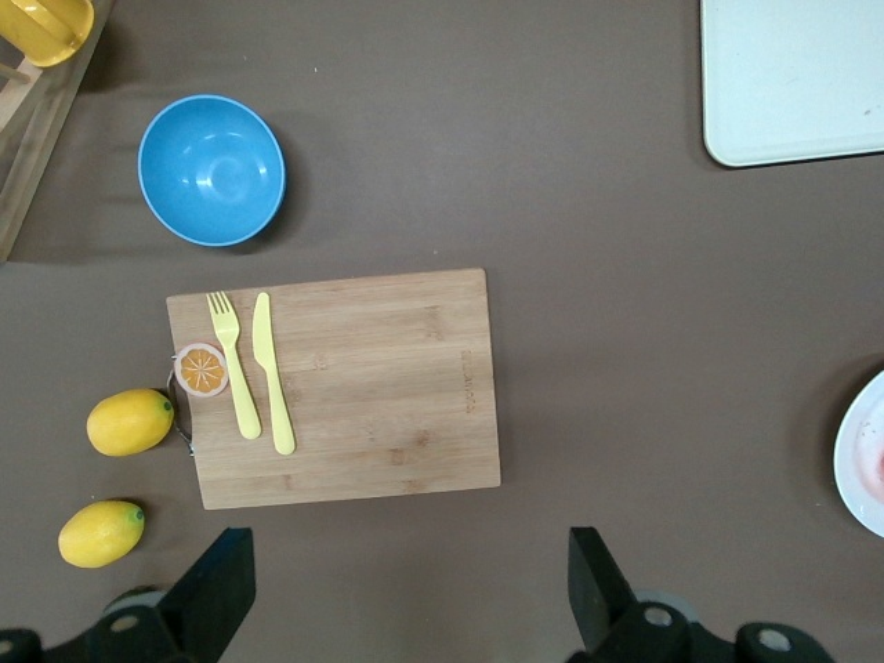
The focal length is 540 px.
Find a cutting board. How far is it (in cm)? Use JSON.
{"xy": [347, 388], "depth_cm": 56.5}
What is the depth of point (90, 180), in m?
0.541
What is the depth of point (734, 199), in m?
0.548
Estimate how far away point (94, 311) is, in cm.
56.2
